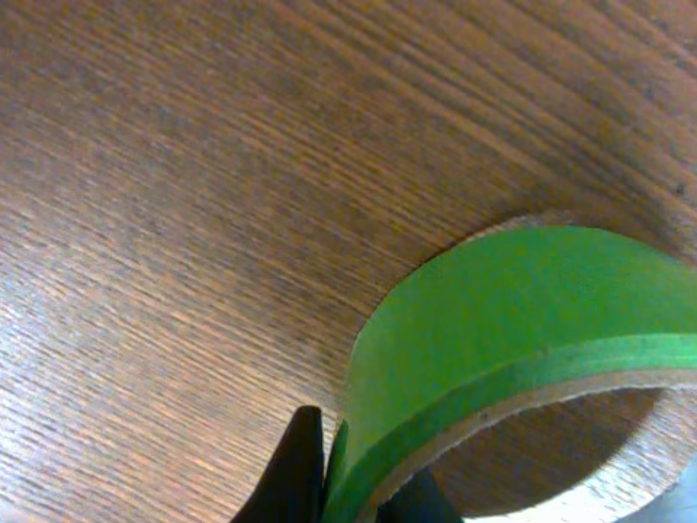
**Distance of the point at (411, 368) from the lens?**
7 cm, roughly.

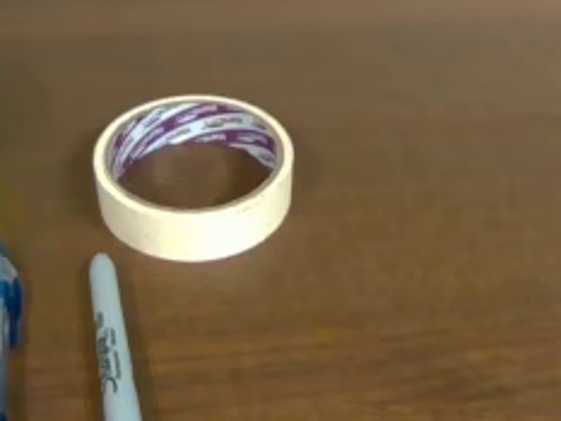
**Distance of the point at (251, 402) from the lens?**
29 cm, roughly.

